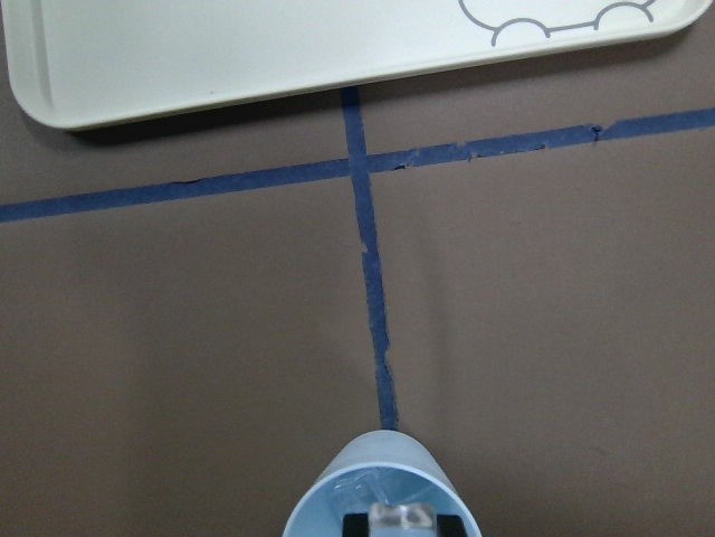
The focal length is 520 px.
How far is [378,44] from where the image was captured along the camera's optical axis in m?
0.280

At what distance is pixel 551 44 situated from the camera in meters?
0.271

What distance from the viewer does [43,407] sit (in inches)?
11.28

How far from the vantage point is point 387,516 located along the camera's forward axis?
0.519ft

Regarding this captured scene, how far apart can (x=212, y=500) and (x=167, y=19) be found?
0.266m

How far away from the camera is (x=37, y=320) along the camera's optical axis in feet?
0.947

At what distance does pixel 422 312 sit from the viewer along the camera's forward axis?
275mm

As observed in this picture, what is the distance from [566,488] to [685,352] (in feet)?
0.305

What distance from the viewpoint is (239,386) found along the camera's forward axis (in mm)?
280

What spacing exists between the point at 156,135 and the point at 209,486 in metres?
0.194

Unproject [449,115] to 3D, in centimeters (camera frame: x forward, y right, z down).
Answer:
(27.8, 4.9, -8.1)

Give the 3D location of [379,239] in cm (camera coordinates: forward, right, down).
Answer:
(27.8, 1.1, -1.4)

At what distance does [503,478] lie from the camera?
10.61 inches

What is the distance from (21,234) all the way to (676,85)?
0.366 m

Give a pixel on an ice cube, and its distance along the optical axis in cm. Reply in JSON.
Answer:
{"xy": [402, 517], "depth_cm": 15.8}
